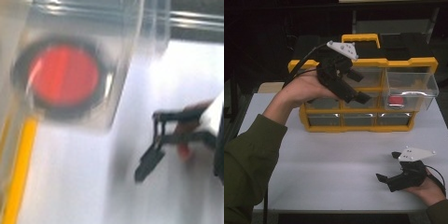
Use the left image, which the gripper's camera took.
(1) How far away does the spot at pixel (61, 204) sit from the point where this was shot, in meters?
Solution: About 0.387 m
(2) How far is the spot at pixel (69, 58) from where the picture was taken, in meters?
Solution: About 0.193 m
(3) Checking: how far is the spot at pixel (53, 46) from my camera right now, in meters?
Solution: About 0.195 m
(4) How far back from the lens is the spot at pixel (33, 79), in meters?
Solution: About 0.188 m
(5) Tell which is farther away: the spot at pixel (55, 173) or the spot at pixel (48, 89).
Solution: The spot at pixel (55, 173)
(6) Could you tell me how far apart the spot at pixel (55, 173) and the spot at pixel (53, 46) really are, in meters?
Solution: About 0.237 m
